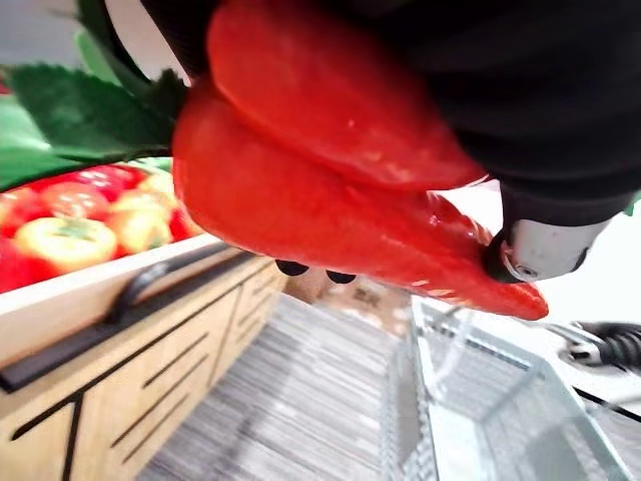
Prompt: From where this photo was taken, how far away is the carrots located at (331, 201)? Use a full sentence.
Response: The carrots located at (331, 201) lies at roughly 7.2 cm from the camera.

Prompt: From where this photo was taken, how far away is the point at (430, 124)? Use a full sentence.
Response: The point at (430, 124) lies at roughly 6.0 cm from the camera.

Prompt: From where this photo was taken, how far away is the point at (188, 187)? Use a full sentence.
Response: The point at (188, 187) lies at roughly 6.8 cm from the camera.

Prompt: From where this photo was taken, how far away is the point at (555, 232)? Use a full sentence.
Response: The point at (555, 232) lies at roughly 7.7 cm from the camera.

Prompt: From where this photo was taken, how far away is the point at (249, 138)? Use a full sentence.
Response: The point at (249, 138) lies at roughly 6.3 cm from the camera.

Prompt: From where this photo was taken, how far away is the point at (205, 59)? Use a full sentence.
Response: The point at (205, 59) lies at roughly 6.8 cm from the camera.

